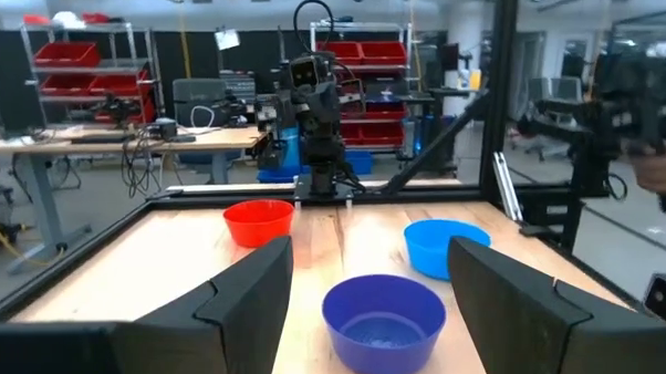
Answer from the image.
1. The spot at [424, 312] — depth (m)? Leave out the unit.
0.37
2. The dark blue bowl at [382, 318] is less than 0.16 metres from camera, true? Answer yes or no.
no
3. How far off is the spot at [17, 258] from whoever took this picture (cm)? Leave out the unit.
238
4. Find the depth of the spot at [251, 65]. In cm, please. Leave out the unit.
401
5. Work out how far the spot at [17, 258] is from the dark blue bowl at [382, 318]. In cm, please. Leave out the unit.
294
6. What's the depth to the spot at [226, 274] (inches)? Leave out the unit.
3
